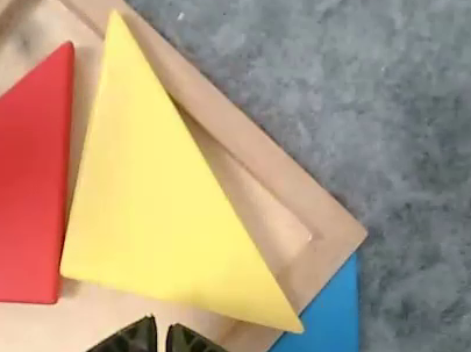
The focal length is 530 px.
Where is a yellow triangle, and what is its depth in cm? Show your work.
Pixel: (150, 206)
Endpoints: (61, 256), (211, 169)
Size in the image = √((211 − 61)² + (256 − 169)²) = 173 px
True size ≈ 4.7 cm
Distance from the camera = focal length × true size ÷ size in the image = 530 × 4.7 ÷ 173 = 14.4 cm
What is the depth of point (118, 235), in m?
0.143
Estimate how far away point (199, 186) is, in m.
0.144
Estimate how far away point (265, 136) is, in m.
0.144
